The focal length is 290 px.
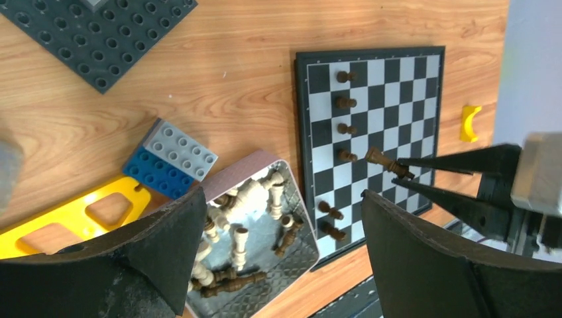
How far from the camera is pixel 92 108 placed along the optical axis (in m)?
0.26

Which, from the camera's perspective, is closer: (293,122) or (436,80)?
(293,122)

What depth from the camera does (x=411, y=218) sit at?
0.341 ft

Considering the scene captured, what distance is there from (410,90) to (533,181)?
355 millimetres

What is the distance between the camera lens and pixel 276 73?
0.36m

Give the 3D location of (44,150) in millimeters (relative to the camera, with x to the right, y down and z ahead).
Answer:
(-213, -10, 249)

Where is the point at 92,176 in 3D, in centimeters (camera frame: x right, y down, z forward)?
(-18.7, 1.4, 27.4)

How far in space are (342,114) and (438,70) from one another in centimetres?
23.4

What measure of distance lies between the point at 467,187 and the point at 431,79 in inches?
14.03

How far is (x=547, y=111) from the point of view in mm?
681

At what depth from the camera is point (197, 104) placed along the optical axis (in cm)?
31.2

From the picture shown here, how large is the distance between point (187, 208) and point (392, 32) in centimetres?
44.9

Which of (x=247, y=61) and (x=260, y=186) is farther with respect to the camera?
(x=260, y=186)

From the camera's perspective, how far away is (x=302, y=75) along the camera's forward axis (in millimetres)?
352

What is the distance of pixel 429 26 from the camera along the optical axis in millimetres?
493

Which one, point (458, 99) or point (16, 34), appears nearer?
point (16, 34)

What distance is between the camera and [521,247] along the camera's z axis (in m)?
0.19

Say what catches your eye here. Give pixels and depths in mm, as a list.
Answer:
- tin (302,256): 417 mm
- dark grey studded baseplate (99,33): 247 mm
